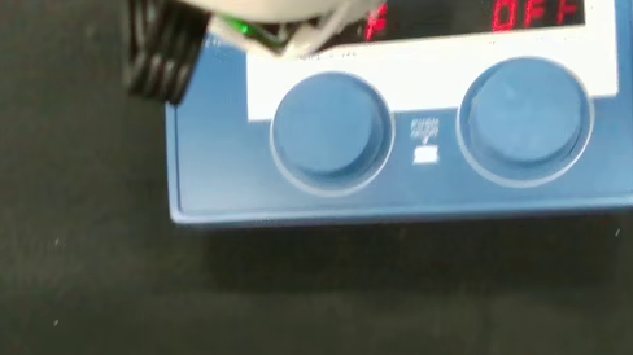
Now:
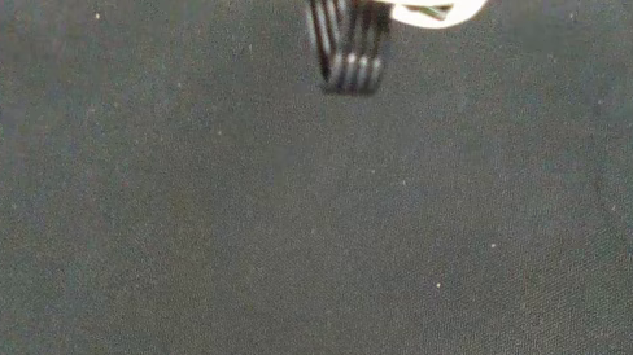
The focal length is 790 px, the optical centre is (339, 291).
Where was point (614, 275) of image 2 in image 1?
out of view
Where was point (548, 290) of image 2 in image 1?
out of view
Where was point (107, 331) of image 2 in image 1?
out of view
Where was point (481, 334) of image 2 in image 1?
out of view
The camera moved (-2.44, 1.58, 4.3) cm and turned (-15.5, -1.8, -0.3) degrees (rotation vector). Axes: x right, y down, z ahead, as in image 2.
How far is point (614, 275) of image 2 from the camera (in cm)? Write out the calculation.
Match in image 1: out of view, so can't triangulate
Depth ≈ 20.9 cm
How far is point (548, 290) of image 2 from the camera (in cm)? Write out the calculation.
Match in image 1: out of view, so can't triangulate
Depth ≈ 21.2 cm
